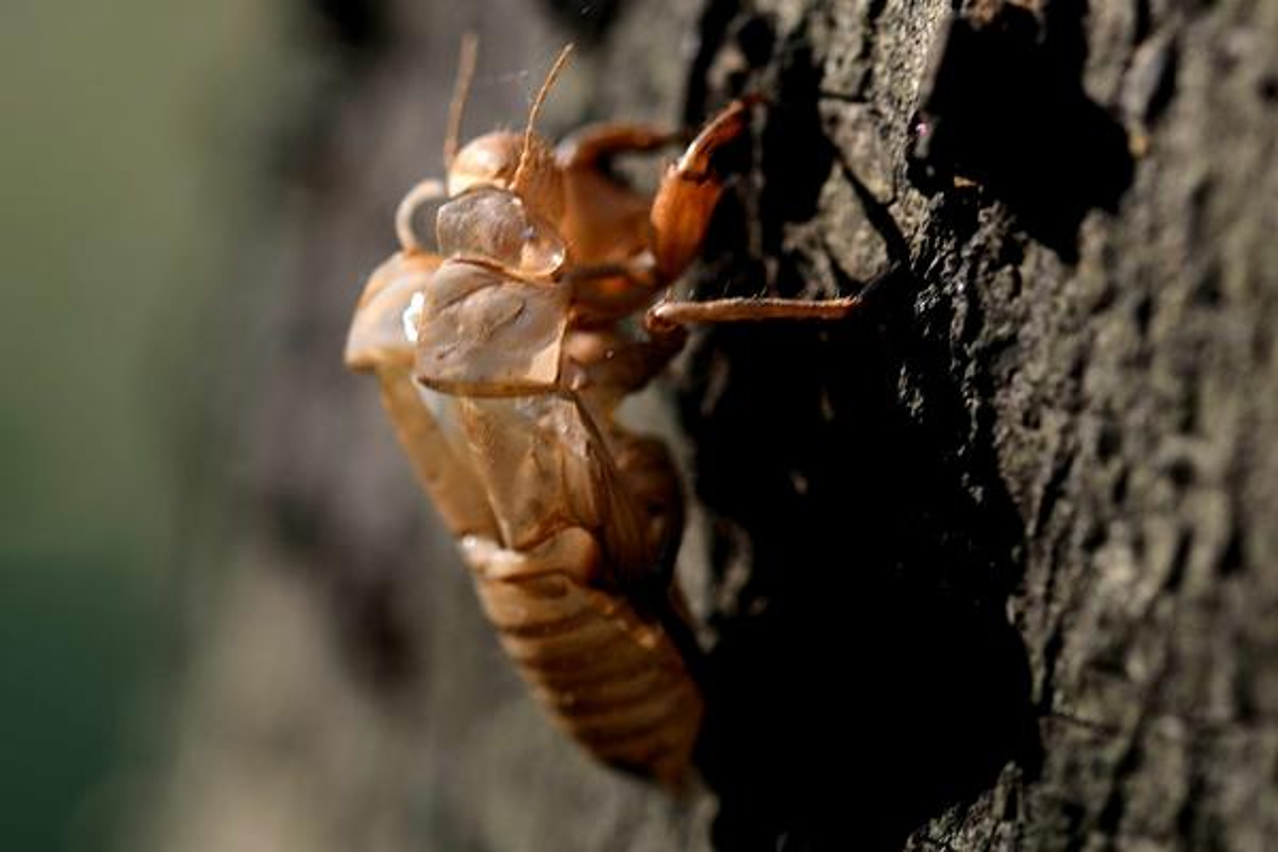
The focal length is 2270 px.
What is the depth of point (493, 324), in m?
0.10
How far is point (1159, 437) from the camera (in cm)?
7.4
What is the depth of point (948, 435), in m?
0.09
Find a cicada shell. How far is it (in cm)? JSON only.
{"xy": [546, 410], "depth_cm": 9.8}
